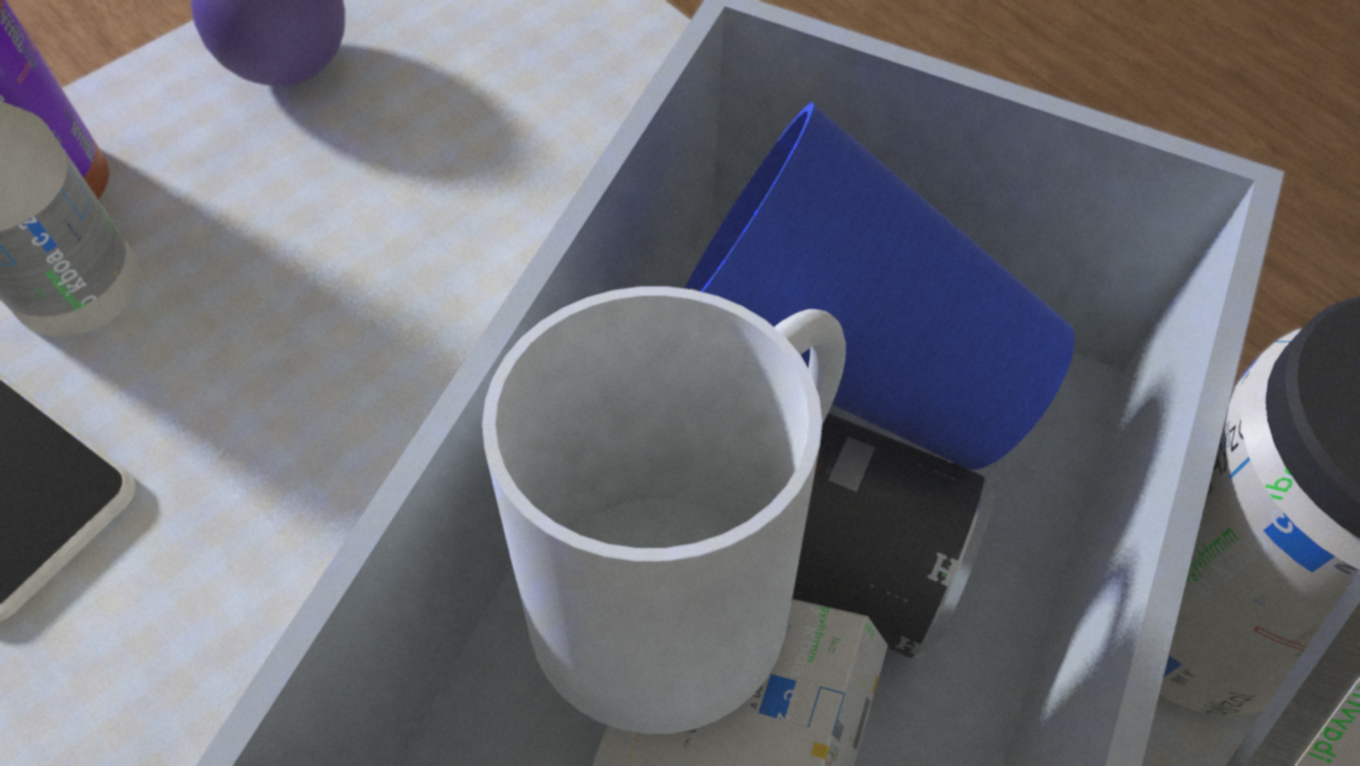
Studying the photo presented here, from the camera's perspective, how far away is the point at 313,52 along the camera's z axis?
0.498 metres

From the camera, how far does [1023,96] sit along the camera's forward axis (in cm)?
36.8

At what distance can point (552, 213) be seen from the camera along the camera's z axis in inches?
19.39

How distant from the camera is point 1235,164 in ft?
1.162

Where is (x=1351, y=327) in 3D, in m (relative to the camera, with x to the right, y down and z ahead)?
(0.176, -0.015, 0.288)

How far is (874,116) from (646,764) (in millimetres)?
236

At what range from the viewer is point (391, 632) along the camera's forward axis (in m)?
0.318

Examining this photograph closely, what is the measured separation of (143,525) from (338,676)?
0.165 metres

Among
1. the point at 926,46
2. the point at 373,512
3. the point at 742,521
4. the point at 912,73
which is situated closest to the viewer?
the point at 373,512

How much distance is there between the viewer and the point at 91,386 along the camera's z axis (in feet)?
1.457

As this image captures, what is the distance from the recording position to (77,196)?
1.377ft

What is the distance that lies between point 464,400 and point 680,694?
0.324 ft

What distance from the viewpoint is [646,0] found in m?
0.564

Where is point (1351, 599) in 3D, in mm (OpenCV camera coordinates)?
(147, 47, 241)

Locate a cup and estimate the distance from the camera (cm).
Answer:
(891, 295), 32.5 cm

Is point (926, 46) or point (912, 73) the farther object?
point (926, 46)

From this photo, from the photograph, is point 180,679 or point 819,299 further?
point 180,679

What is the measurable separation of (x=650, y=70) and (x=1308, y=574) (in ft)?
1.208
